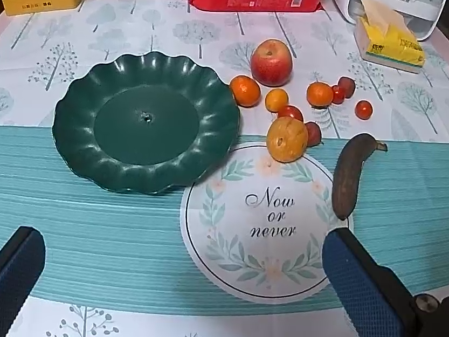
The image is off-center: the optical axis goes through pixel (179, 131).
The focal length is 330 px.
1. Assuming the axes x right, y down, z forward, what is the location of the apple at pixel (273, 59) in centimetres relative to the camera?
(13.6, -11.4, 46.2)
